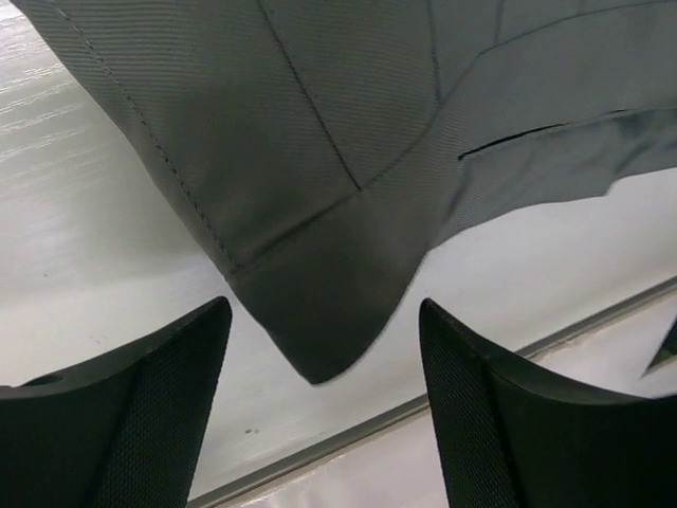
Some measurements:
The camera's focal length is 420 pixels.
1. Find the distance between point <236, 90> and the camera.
approx. 104 millimetres
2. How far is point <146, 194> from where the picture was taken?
approx. 139 millimetres
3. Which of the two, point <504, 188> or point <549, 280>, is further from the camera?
point <549, 280>
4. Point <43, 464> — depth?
approx. 60 millimetres
